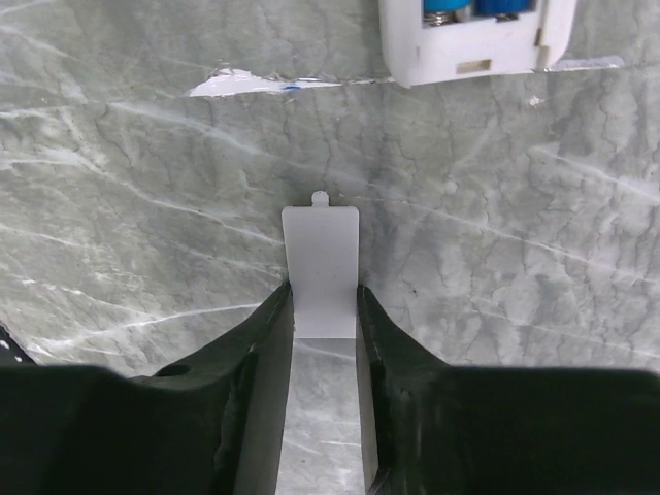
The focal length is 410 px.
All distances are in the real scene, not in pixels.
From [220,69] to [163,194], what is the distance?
4.4cm

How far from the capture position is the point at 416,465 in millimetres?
47

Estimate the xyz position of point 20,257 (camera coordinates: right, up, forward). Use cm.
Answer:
(-11.1, -0.4, 14.0)

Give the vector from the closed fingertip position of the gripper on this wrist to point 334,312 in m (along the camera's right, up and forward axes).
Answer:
(0.004, -0.007, 0.003)

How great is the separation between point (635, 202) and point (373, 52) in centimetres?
9.5

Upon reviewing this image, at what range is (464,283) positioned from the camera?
5.79 inches

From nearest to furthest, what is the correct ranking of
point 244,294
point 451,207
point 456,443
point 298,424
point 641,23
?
1. point 456,443
2. point 641,23
3. point 451,207
4. point 244,294
5. point 298,424

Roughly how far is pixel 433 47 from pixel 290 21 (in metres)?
0.036

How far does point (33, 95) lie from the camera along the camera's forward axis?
105 mm

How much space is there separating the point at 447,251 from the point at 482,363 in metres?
0.069

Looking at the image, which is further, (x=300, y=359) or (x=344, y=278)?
(x=300, y=359)

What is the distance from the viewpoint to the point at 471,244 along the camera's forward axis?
0.447 ft

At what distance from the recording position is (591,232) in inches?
5.23

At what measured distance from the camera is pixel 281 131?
0.112 metres

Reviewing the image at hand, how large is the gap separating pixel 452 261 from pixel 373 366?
0.074 meters

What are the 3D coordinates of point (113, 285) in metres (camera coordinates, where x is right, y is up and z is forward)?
(-0.082, -0.015, 0.148)

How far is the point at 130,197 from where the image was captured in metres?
0.125

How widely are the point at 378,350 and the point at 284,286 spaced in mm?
61

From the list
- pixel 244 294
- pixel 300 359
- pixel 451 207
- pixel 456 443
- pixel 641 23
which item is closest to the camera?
pixel 456 443

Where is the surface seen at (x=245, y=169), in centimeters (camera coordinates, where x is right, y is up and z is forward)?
(-2.7, 2.2, 11.9)

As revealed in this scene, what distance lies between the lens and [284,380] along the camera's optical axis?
11.9cm

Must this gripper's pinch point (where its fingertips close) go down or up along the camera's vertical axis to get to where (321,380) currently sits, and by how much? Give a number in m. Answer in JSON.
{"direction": "down", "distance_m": 0.043}

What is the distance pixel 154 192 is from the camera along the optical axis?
0.124 m

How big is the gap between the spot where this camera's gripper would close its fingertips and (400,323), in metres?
0.035

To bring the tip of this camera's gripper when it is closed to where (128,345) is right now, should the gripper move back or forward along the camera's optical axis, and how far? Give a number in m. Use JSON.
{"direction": "forward", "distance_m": 0.021}

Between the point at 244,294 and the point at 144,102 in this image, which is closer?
the point at 144,102

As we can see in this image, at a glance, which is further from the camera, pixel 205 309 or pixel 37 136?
pixel 205 309
